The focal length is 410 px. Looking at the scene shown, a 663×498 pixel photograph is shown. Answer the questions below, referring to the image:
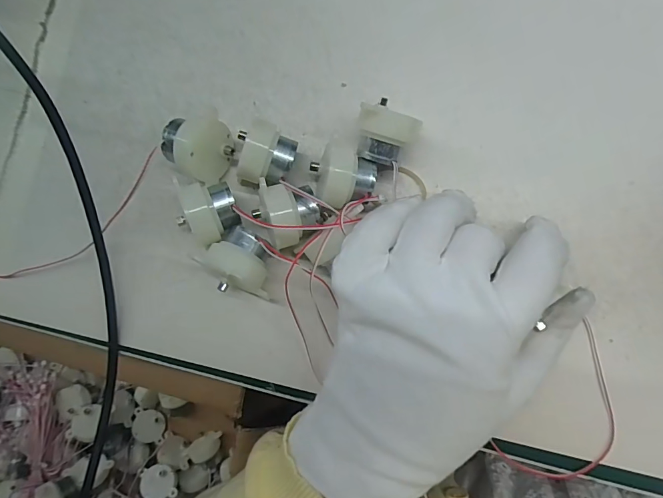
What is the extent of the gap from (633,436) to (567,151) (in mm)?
149

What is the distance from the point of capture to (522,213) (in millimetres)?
220

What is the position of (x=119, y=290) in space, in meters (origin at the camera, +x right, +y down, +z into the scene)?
(-0.118, 0.023, 0.229)

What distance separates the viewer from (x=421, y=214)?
18.7 cm

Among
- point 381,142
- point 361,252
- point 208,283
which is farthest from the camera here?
point 208,283

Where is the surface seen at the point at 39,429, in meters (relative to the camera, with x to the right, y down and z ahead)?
(-0.282, 0.174, 0.395)

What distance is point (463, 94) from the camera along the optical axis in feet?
0.752

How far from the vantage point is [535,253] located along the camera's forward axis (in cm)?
18.3

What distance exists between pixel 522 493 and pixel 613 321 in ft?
0.379

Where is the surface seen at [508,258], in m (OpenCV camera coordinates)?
(0.079, 0.004, 0.184)

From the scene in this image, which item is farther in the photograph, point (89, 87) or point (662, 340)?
point (89, 87)

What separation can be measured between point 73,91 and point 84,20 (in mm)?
44

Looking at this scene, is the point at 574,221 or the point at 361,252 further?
the point at 574,221

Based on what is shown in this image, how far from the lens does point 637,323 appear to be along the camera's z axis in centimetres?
21.0

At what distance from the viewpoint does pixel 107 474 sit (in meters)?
0.399

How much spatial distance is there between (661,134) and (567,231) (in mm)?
72

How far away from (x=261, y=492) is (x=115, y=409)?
0.301 metres

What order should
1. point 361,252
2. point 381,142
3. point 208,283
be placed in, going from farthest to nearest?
point 208,283
point 381,142
point 361,252

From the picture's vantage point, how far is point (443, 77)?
0.231 meters

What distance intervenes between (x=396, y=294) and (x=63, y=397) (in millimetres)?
402

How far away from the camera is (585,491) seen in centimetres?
23.5

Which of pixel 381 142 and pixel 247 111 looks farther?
pixel 247 111

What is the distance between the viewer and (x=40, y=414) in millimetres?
398
